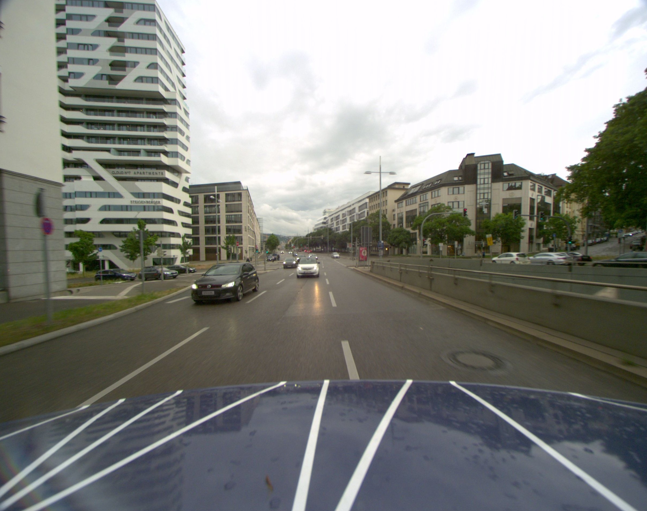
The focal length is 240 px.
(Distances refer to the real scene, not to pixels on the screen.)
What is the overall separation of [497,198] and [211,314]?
6889cm

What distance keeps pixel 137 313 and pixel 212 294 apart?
90.7 inches

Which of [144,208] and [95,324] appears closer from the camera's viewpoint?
[95,324]

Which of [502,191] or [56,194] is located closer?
[56,194]

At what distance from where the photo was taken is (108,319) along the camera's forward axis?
6.91 m

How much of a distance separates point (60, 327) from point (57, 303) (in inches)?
243

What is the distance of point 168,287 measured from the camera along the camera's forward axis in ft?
50.9

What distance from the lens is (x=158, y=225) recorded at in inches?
2320

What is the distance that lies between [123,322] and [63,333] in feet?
4.57

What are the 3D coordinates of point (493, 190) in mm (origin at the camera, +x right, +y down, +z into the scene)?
(40505, -15490, 57874)

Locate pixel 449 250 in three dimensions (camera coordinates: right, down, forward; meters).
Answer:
(32.67, -1.30, 62.66)

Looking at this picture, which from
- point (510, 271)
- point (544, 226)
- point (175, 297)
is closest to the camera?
point (175, 297)

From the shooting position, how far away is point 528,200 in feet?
181

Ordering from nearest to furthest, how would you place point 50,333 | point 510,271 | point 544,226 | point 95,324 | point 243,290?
point 50,333 < point 95,324 < point 243,290 < point 510,271 < point 544,226

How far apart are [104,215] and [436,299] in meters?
75.0

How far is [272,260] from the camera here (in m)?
56.6

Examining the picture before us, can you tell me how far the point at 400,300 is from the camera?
879 cm

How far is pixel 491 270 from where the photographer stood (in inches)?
711

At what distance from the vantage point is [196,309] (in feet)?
27.7

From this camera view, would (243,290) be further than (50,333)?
Yes

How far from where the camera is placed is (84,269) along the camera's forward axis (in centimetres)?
4276

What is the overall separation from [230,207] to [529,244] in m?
82.2

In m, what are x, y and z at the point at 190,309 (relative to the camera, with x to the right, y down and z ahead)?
(-4.53, 1.86, 8.42)
